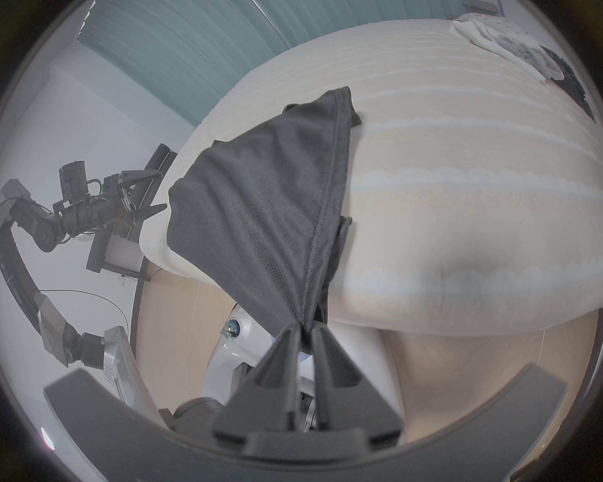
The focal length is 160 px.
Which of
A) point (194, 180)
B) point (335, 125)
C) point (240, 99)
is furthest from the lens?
point (240, 99)

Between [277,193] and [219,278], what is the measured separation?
0.105m

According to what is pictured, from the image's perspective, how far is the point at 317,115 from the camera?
153mm

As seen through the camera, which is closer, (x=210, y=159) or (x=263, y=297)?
(x=263, y=297)

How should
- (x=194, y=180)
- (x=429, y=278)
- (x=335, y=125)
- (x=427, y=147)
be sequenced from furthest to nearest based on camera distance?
(x=194, y=180) > (x=335, y=125) > (x=427, y=147) > (x=429, y=278)

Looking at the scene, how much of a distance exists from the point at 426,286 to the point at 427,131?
139mm

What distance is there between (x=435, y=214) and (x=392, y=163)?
0.182 feet

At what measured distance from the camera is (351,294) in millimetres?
111

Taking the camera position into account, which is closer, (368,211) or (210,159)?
(368,211)

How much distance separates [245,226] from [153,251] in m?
0.436

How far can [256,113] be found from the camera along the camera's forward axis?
0.304 meters

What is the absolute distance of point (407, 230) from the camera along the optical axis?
0.097m

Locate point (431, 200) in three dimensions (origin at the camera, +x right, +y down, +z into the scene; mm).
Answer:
(92, -29, 94)

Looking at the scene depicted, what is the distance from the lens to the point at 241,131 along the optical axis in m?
0.296

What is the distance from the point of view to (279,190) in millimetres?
143

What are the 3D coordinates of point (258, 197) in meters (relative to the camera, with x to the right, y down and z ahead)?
(-0.041, -0.042, 0.150)

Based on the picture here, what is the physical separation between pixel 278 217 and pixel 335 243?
0.174 ft

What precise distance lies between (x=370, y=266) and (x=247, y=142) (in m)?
0.210

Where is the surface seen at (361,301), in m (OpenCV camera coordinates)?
(0.043, 0.043, 0.109)

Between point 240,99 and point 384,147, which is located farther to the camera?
point 240,99

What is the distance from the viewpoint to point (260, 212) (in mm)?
143

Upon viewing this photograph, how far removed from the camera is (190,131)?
1682 mm

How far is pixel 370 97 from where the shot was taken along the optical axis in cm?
15.9
